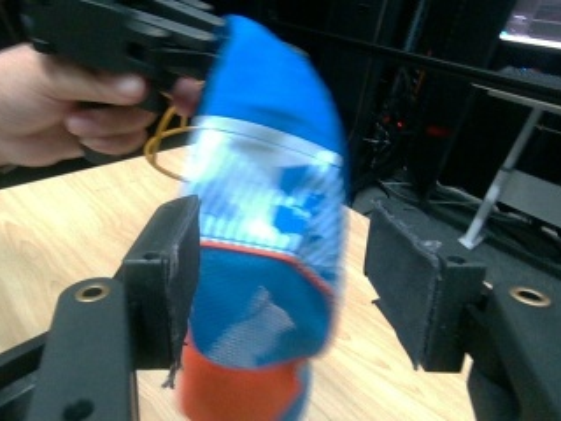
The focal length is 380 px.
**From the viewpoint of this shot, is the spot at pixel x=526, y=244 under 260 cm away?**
yes

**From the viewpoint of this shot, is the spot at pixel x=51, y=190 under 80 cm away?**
yes

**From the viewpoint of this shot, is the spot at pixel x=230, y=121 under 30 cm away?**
yes

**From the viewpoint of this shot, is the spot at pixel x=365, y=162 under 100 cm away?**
no

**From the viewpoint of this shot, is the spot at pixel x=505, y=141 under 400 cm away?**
yes

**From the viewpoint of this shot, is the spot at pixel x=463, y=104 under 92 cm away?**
no

